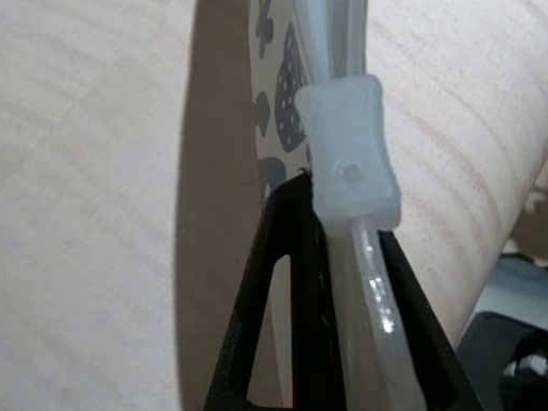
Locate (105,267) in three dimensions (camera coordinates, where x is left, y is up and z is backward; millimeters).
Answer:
(44, -16, -181)

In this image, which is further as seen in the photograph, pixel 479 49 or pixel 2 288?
pixel 479 49

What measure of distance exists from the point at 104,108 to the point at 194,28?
1.59 inches

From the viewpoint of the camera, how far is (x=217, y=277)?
18.6 cm

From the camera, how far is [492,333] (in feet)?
2.46

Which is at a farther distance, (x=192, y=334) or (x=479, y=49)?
(x=479, y=49)

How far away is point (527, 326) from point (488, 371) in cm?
6.4

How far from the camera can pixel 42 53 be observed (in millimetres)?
205

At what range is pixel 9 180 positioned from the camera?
0.611ft

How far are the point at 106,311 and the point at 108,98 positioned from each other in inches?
2.53

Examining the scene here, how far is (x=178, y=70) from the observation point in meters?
0.21

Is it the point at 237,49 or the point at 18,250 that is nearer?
the point at 18,250

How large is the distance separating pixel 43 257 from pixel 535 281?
2.262 ft

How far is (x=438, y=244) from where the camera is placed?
203mm

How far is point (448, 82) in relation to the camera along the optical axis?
22.5 cm

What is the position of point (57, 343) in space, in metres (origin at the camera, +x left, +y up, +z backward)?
(0.054, -0.035, -0.170)

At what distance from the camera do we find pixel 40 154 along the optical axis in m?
0.19

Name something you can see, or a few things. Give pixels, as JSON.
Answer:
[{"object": "small clear slider", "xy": [349, 152]}]
